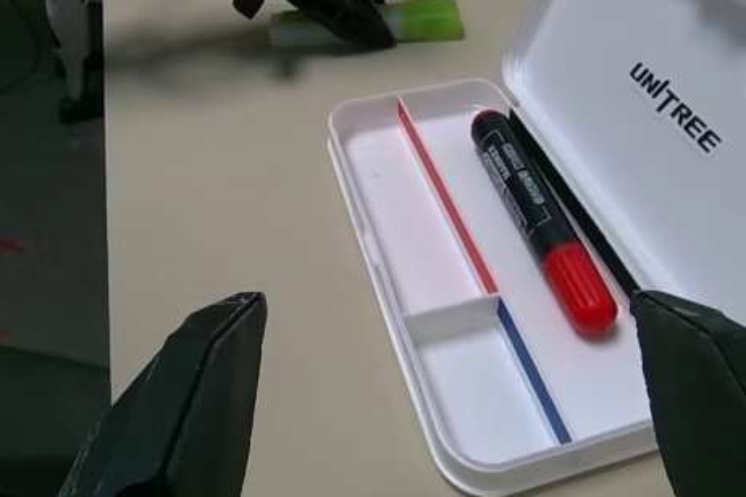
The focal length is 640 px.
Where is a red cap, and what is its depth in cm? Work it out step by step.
Position in the image: (569, 270)
Endpoints: (559, 301), (601, 278)
Size in pixels = √((601 - 559)² + (301 - 278)²) = 48 px
Real size ≈ 1.7 cm
Depth = focal length · real size / size in pixels = 640 · 1.7 / 48 = 22.7 cm
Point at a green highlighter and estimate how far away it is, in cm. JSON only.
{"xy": [430, 20], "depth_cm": 36.1}
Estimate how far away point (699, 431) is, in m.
0.095
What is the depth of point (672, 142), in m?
0.225
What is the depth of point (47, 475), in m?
0.404
